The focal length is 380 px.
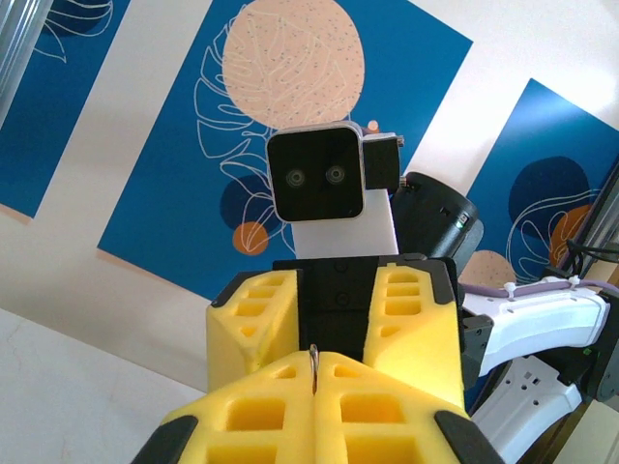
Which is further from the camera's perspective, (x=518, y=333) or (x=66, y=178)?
(x=66, y=178)

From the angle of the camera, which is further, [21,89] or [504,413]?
[21,89]

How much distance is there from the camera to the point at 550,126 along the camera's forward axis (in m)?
0.686

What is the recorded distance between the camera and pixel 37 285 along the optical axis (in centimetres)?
64.8

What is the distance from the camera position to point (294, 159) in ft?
0.539

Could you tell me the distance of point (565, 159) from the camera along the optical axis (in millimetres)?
698

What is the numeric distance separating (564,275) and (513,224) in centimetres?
23.4

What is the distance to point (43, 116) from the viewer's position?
61.0cm

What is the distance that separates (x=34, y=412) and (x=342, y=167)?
1.655ft

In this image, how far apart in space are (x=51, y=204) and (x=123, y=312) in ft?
0.716

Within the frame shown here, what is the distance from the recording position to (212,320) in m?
0.123

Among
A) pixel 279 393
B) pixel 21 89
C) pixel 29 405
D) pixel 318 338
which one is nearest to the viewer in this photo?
pixel 279 393

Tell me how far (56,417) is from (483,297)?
503 millimetres

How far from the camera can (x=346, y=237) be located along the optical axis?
7.18 inches

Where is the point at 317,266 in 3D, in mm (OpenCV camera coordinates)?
(3, 16, 174)

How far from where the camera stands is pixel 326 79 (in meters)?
0.641

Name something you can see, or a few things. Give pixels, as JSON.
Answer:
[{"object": "thin metal keyring", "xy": [315, 361]}]

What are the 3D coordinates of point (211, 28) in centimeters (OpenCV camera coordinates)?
(-16.1, -33.0, 61.4)
